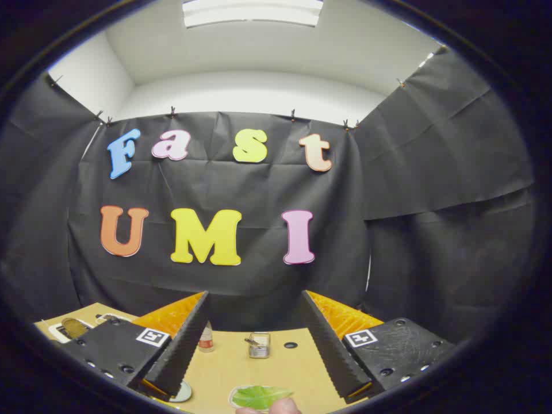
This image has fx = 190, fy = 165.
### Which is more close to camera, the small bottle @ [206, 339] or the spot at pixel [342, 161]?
The small bottle @ [206, 339]

